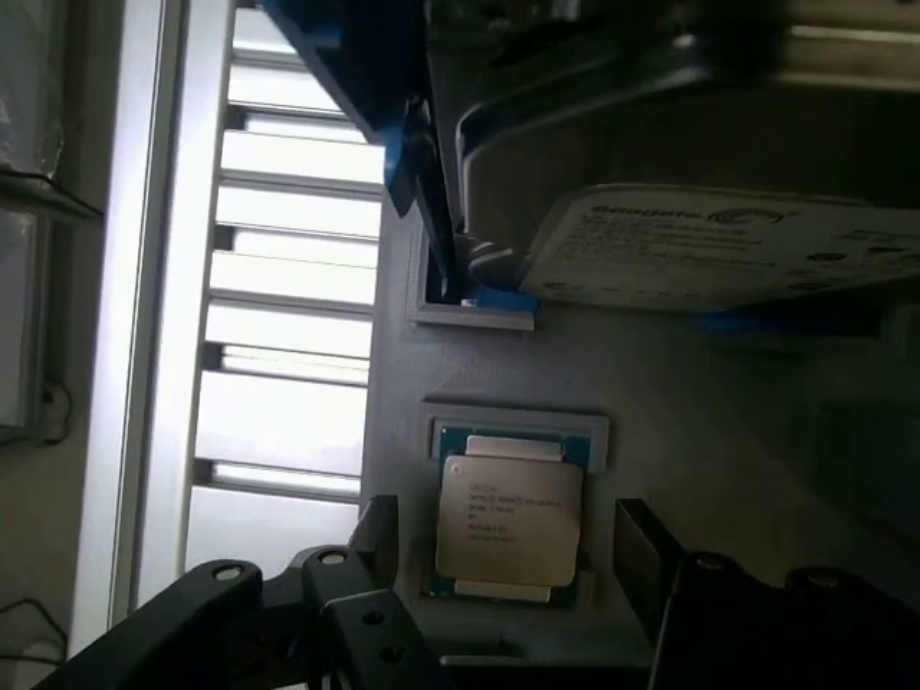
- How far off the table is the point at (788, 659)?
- about 3.6 inches
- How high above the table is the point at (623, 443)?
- about 0.0 inches
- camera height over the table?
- about 7.3 inches
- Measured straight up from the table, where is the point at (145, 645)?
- about 4.4 inches
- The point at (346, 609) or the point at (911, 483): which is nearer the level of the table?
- the point at (911, 483)
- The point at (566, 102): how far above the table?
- about 5.5 inches
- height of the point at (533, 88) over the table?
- about 5.4 inches
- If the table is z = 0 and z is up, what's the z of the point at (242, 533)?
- about 0.0 inches
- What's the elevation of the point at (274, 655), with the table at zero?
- about 3.5 inches
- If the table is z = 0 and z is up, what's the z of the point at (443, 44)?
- about 5.6 inches
